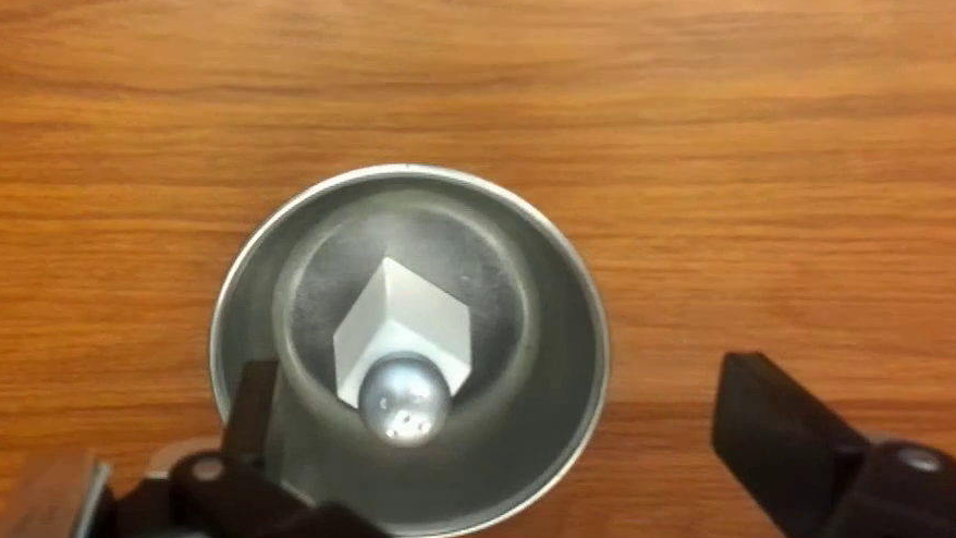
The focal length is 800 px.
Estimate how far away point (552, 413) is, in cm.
25.4
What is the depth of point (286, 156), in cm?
27.5
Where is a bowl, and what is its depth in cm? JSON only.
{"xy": [559, 387], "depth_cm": 25.6}
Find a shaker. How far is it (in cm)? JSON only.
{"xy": [425, 313], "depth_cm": 26.5}
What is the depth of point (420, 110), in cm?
26.7
